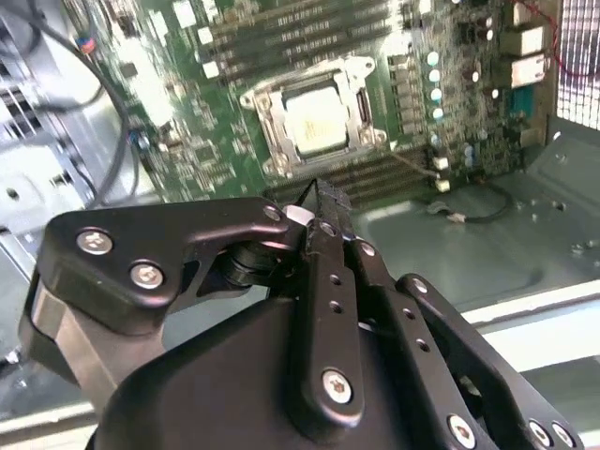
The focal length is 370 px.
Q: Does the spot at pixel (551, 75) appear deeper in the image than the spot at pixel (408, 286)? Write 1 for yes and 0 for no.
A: 1
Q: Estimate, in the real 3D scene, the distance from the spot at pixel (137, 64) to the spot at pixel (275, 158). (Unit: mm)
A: 122
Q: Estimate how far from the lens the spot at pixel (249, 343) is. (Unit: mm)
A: 74
